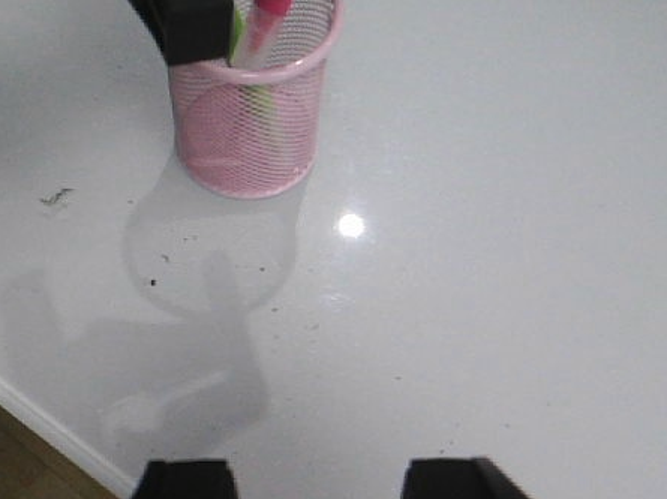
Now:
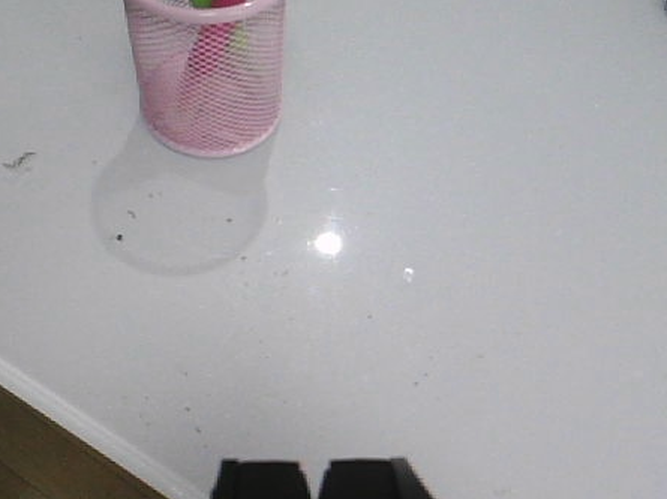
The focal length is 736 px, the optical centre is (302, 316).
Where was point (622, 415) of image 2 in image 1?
[641, 487]
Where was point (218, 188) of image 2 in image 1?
[250, 231]
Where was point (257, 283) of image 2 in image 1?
[285, 333]
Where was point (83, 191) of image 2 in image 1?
[117, 229]
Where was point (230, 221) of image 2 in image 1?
[260, 266]
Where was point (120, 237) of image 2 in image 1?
[153, 282]
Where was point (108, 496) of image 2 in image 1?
hidden
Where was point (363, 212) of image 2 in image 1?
[393, 262]
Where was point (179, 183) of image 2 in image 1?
[212, 225]
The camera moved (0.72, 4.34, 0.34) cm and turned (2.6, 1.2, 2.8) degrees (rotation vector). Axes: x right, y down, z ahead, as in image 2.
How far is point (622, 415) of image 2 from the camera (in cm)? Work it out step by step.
In image 1: (641, 487)
Lens distortion: small
Without the rotation = (641, 487) rotated by (-2.6, -1.2, -2.8) degrees = (635, 504)
Parallax in y = 504 - 415 = 89 px
Pixels from centre = 504 - 316 = 188 px
Depth = (focal length × move down - pixels from centre × move ahead) / parallax = (736 × 4.34 - 188 × 0.34) / 89 = (3194.24 - 63.92) / 89 = 3130.32 / 89 = 35.2 cm
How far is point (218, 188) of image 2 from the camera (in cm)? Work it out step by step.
In image 1: (250, 231)
Lens distortion: small
Without the rotation = (250, 231) rotated by (-2.6, -1.2, -2.8) degrees = (231, 268)
Parallax in y = 268 - 188 = 80 px
Pixels from centre = 268 - 316 = -48 px
Depth = (focal length × move down - pixels from centre × move ahead) / parallax = (736 × 4.34 - (-48) × 0.34) / 80 = (3194.24 - (-16.32)) / 80 = 3210.56 / 80 = 40.1 cm
